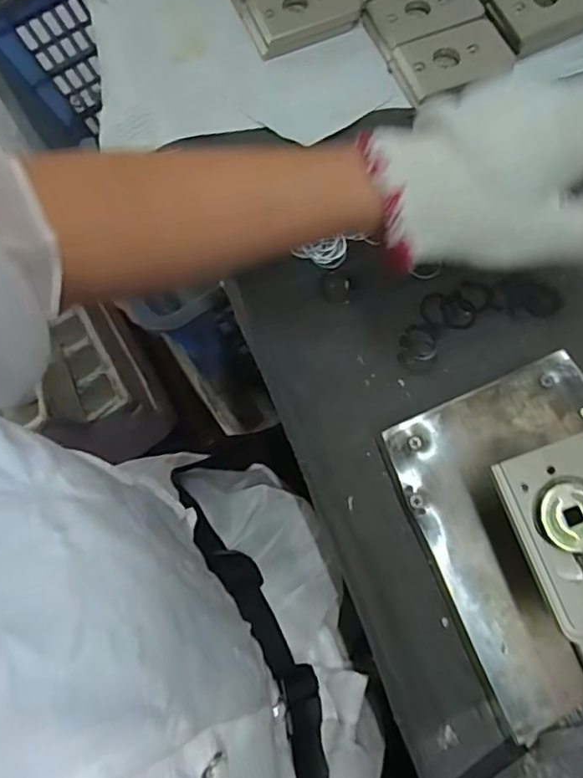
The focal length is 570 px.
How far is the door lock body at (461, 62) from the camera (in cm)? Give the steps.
Edges: (398, 79), (504, 40)
True size ≈ 8.3 cm
Size in the image = √((504 - 398)² + (79 - 40)²) = 113 px
Distance = focal length × true size / size in the image = 570 × 8.3 / 113 = 41.9 cm
